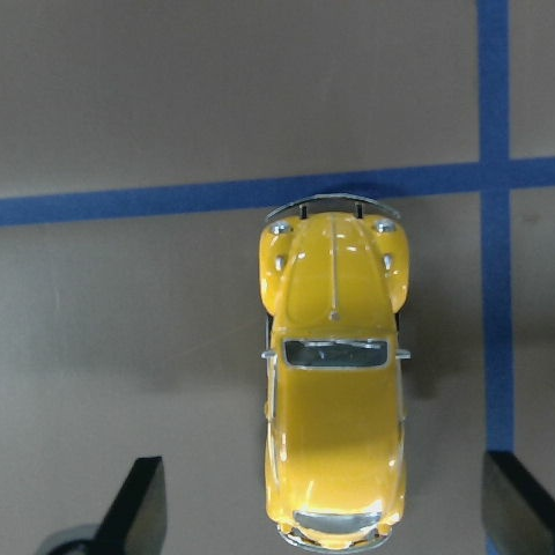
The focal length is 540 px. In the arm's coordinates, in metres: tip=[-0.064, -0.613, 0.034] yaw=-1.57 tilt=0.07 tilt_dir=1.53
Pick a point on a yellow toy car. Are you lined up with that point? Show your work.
Yellow toy car: at (333, 249)
Spot straight below the gripper: (319, 471)
Error right in the picture: about 0.006 m
Error up in the picture: about 0.066 m
Picture right, in the arm's axes = (cos(yaw), sin(yaw)) = (cos(-1.57), sin(-1.57)) = (0.001, -1.000)
Picture up, in the arm's axes = (-sin(yaw), cos(yaw)) = (1.000, 0.001)
Move = error right * picture right + error up * picture up = 0.006 * (0.001, -1.000) + 0.066 * (1.000, 0.001) = (0.066, -0.006) m
New position = tip + move = (-0.064, -0.613) + (0.066, -0.006) = (0.002, -0.619) m
Distance to move = sqrt(0.066^2 + (-0.006)^2) = 0.066 m
Lined up (within 0.02 m)? 0.066 >= 0.02, so no
